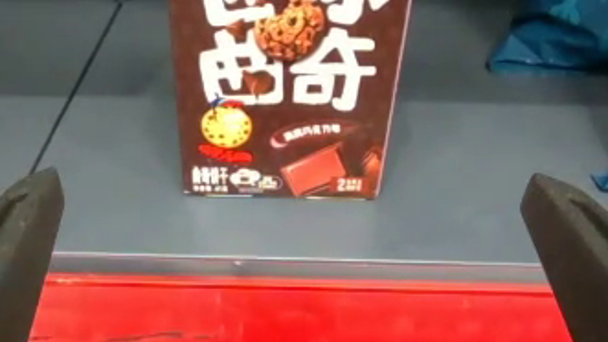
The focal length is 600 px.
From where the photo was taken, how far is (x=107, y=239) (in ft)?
0.848

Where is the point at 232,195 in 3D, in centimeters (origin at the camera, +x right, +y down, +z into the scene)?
(-3.6, 1.2, 29.3)

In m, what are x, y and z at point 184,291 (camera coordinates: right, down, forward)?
(-0.049, 0.049, 0.239)

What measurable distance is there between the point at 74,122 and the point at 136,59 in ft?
0.274

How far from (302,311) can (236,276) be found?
0.102ft

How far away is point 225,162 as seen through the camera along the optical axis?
282 mm

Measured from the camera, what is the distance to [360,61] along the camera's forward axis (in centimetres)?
26.3

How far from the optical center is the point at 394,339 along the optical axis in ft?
0.838

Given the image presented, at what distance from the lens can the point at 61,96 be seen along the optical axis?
356 millimetres

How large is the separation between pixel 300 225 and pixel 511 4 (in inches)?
12.74

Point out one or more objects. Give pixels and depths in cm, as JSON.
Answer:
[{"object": "brown box", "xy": [285, 45], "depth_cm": 25.2}]

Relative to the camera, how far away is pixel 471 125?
1.157 feet

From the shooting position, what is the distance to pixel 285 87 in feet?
0.865

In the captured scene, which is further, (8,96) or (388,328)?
(8,96)

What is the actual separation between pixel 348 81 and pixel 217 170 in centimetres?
7.3

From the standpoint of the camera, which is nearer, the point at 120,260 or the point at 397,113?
the point at 120,260

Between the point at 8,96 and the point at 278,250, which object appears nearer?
the point at 278,250

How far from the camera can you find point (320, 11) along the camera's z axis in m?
0.246
